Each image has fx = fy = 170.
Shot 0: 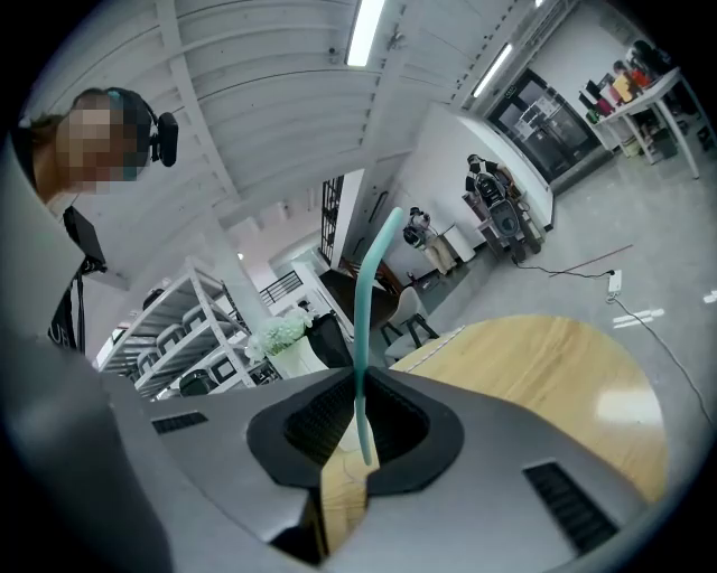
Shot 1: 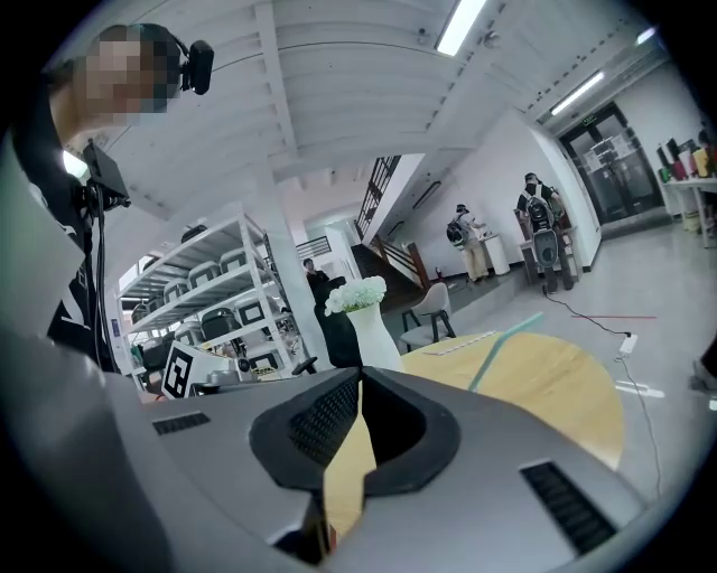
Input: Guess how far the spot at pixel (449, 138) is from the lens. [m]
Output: 2.13
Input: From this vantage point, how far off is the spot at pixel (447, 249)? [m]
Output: 4.28
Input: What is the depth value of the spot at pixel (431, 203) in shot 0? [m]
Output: 3.26
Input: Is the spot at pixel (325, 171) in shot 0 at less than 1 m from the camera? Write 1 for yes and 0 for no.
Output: 0
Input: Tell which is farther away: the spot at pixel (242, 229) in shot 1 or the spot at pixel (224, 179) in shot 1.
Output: spot at pixel (224, 179) in shot 1
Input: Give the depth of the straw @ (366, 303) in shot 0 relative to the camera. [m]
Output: 0.10
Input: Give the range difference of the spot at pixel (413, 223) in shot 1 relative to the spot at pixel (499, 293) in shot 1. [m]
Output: 3.18
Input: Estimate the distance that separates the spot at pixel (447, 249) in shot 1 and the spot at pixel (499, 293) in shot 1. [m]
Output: 2.50
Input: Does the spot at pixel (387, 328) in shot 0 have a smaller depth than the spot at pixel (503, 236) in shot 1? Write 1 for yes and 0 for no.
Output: 1
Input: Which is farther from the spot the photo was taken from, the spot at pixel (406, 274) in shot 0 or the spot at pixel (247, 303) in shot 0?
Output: spot at pixel (406, 274) in shot 0
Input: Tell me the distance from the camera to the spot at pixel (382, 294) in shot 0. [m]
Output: 4.50
